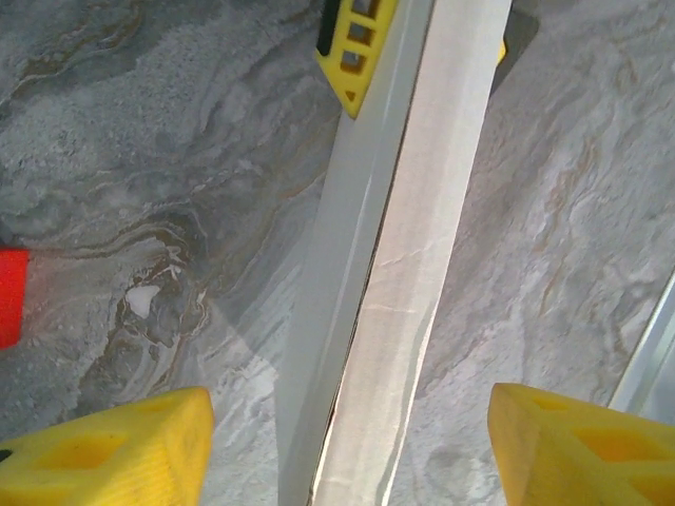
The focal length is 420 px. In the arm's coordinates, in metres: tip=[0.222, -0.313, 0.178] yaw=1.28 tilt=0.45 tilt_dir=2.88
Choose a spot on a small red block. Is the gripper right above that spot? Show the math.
Small red block: at (13, 258)
Going straight down, the gripper lands at: (349, 379)
Gap right in the picture ≈ -0.199 m
Gap up in the picture ≈ 0.033 m
Picture right, in the arm's axes = (cos(yaw), sin(yaw)) = (cos(1.28), sin(1.28)) = (0.287, 0.958)
Picture up, in the arm's axes = (-sin(yaw), cos(yaw)) = (-0.958, 0.287)
Move = gap right · picture right + gap up · picture up = -0.199 · (0.287, 0.958) + 0.033 · (-0.958, 0.287) = (-0.089, -0.181) m
Goal = tip + move = (0.222, -0.313) + (-0.089, -0.181) = (0.133, -0.494) m
Distance to move = √((-0.089)² + (-0.181)²) = 0.202 m
Lined up (within 0.02 m)? 0.202 ≥ 0.02, so no
